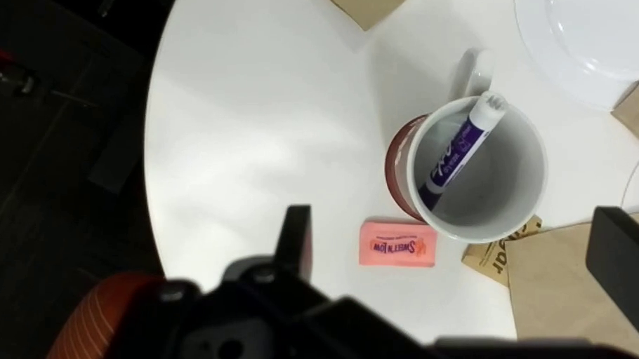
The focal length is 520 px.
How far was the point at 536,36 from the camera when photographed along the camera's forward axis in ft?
1.384

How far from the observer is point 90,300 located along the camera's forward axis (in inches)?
30.31

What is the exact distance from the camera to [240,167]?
1.341ft

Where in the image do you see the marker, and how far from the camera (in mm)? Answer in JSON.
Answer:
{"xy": [458, 153], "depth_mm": 332}

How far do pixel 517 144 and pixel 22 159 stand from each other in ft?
3.611

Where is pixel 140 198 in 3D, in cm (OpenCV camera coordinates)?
(-38.8, 4.2, 115.3)

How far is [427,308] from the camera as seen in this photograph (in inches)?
16.60

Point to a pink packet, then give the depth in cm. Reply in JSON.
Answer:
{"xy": [398, 243], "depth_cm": 41.4}

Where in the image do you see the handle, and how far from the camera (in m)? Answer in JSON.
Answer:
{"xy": [480, 72], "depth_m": 0.327}

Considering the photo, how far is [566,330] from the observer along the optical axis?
0.425 meters

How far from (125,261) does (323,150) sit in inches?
34.60

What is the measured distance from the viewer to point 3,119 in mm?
1138

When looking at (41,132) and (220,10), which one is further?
(41,132)

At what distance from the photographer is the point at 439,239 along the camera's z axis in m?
0.419

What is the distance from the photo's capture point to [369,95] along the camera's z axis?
41.4cm

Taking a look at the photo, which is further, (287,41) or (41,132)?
(41,132)

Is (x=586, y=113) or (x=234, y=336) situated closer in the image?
(x=234, y=336)

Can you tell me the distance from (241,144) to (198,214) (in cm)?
6.4

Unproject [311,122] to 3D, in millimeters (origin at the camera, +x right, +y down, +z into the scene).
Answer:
(-6, -46, 412)

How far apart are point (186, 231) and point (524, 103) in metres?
0.295
